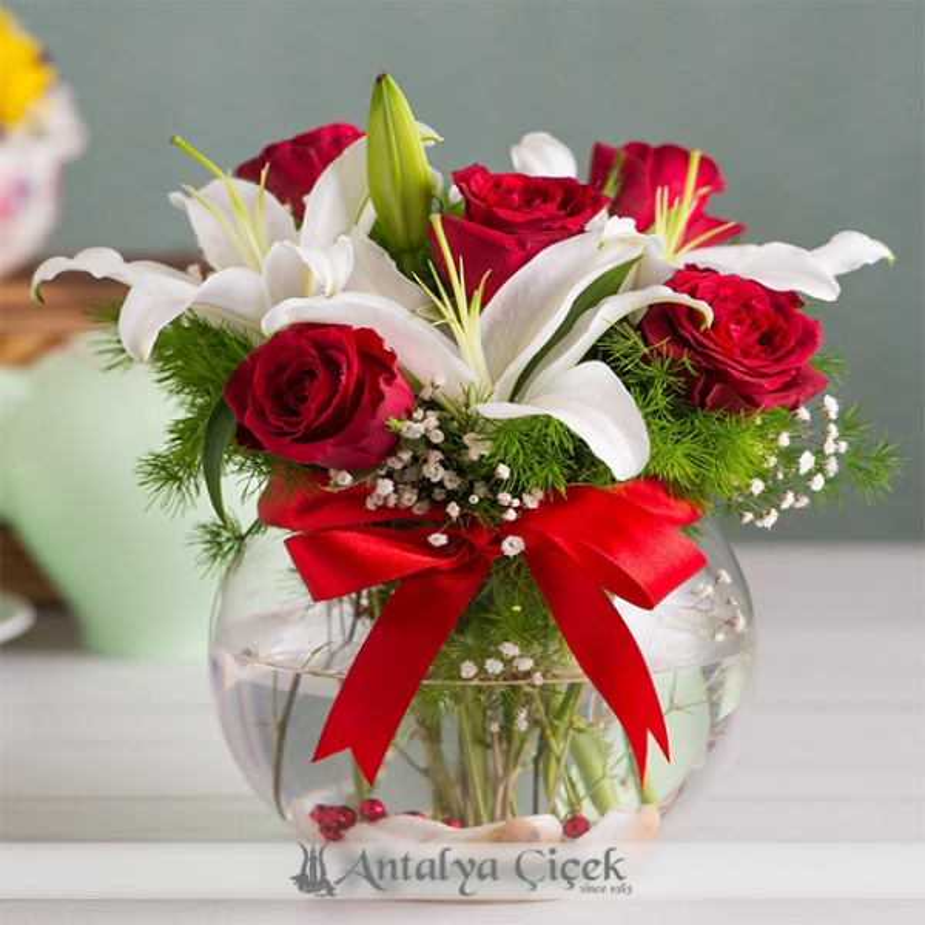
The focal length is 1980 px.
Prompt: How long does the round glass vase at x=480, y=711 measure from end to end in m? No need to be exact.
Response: 0.20 m.

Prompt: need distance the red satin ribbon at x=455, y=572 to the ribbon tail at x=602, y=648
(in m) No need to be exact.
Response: 0.06 m.

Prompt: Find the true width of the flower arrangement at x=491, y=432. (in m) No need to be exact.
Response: 0.28 m.

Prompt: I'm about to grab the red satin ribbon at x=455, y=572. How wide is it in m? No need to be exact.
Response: 0.14 m.

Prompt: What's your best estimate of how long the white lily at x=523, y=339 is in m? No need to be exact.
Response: 0.15 m.

